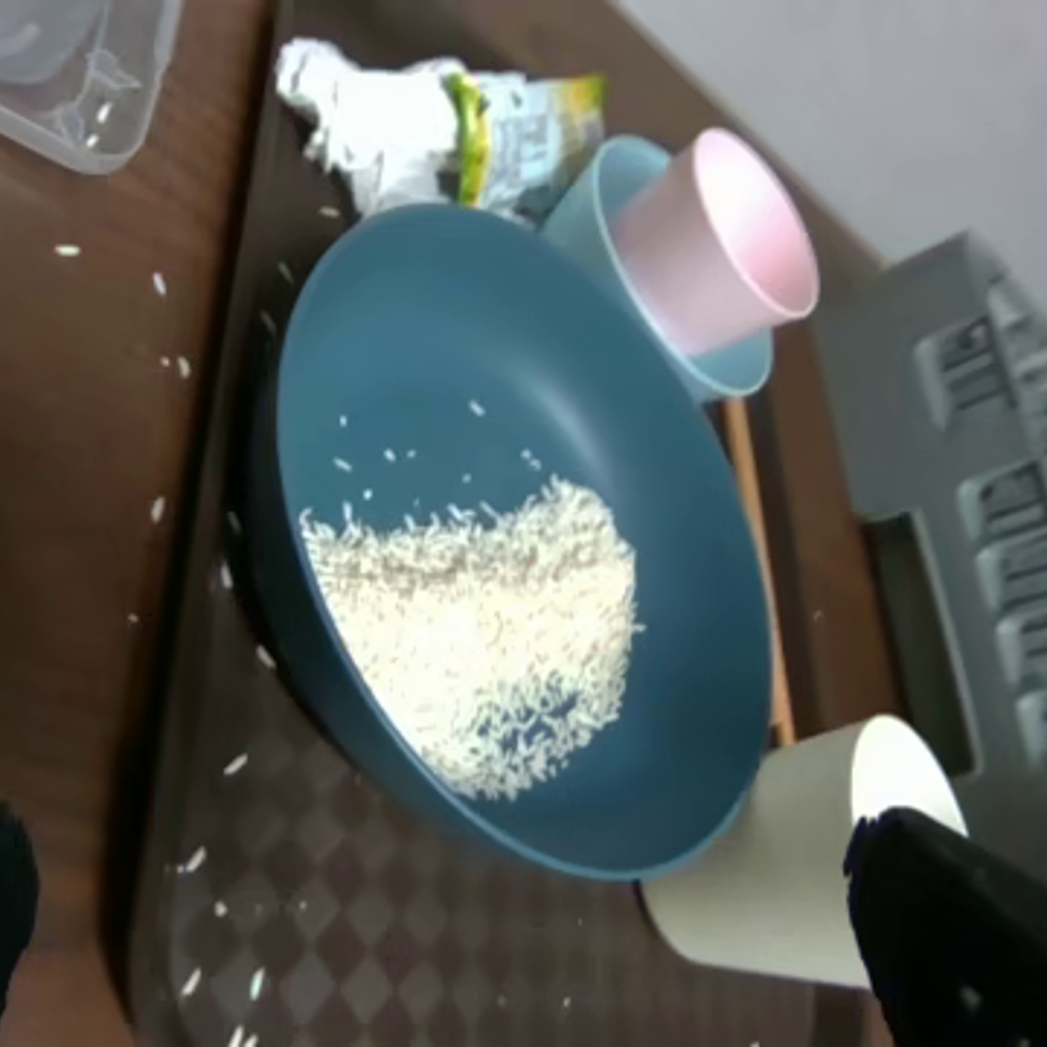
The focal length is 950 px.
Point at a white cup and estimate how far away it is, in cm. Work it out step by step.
Position in the image: (745, 911)
Endpoints: (724, 967), (933, 753)
Size in pixels = sqrt((933 - 724)^2 + (967 - 753)^2) = 299 px
True size: about 9.4 cm
Distance = focal length * true size / size in pixels = 950 * 9.4 / 299 = 29.9 cm
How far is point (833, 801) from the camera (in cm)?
26.3
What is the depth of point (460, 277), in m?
0.31
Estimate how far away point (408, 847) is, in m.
0.25
